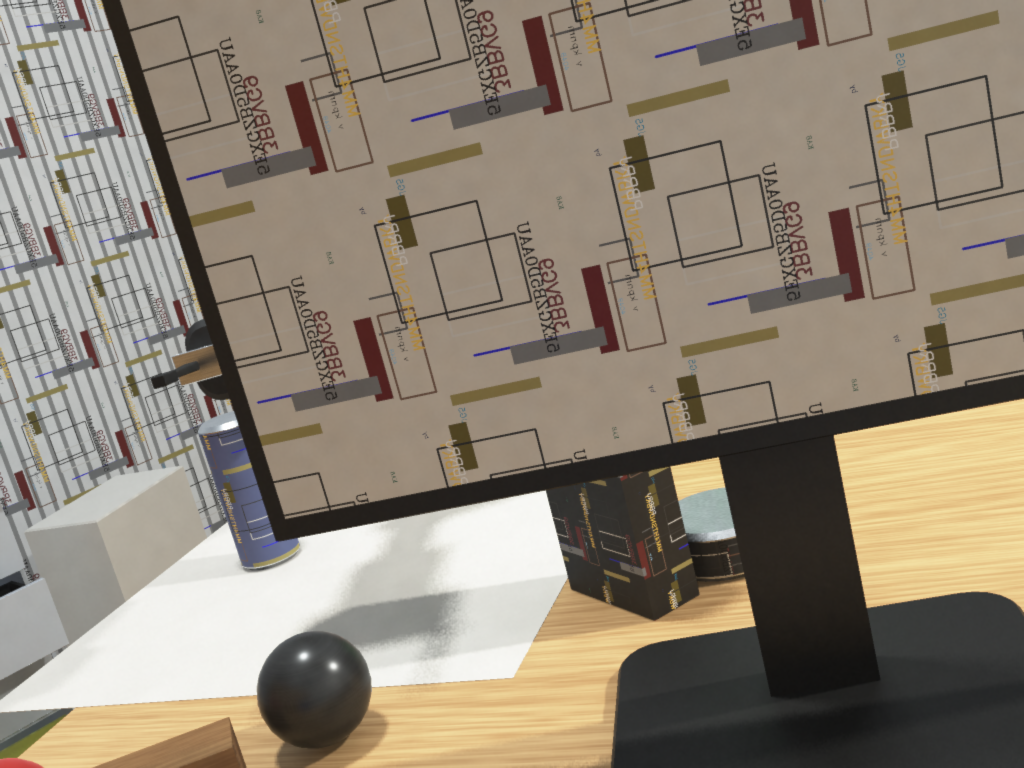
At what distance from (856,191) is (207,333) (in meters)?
0.43

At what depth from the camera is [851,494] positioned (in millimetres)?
823

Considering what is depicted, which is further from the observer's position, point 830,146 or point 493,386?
point 493,386

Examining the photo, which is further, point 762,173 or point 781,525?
point 781,525

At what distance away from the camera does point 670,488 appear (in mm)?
709

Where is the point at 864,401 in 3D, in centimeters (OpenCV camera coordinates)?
(16.3, 0.8, 52.1)

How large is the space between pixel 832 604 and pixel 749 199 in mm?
207

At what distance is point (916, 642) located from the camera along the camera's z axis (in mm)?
593

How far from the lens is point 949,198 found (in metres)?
0.49

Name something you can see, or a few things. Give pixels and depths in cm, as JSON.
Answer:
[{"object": "ball", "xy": [314, 689], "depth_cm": 63.1}]

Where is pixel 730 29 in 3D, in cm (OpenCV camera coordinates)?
(9.4, -15.2, 48.5)

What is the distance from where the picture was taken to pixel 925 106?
0.48 meters

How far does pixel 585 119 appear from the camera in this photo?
0.50m

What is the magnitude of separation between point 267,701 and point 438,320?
0.26 meters

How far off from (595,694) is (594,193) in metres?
0.29

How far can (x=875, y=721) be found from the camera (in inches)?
21.09

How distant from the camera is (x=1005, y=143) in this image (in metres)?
0.48

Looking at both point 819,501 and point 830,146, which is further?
point 819,501
